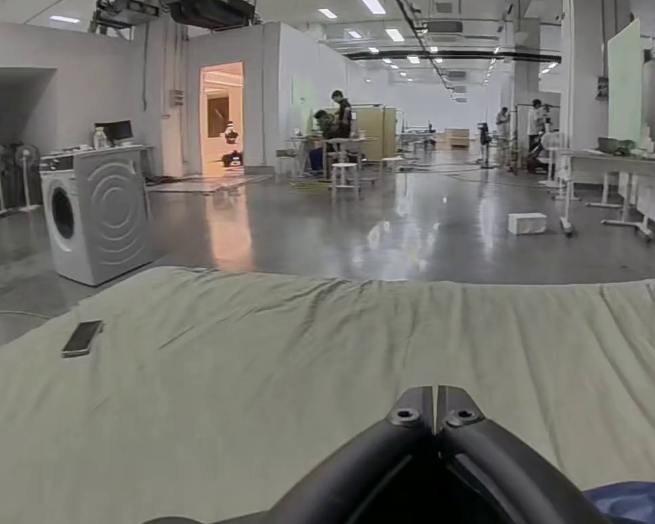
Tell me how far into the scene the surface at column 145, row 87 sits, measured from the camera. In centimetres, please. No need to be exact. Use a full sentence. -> The surface at column 145, row 87 appears at a camera distance of 672cm.
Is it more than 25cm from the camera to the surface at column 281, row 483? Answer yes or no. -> Yes
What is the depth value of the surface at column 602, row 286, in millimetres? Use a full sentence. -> The z-distance from the camera to the surface at column 602, row 286 is 826mm.
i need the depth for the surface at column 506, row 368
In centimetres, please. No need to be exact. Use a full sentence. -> From the lens, the surface at column 506, row 368 is about 59cm away.
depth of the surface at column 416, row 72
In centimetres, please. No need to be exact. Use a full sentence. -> The surface at column 416, row 72 lies at roughly 669cm from the camera.
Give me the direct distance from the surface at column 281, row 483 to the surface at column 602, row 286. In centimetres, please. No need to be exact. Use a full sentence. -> The Euclidean distance from the surface at column 281, row 483 to the surface at column 602, row 286 measures 89cm.
